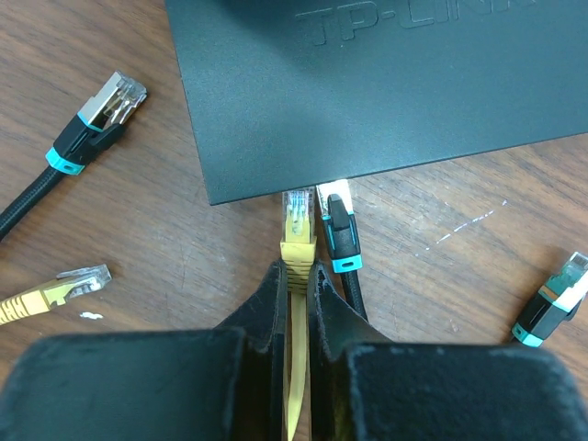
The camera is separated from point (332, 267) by 15.2cm.
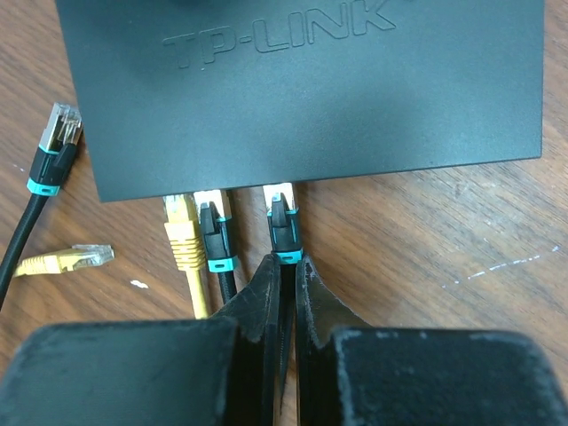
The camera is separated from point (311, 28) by 11.0cm.
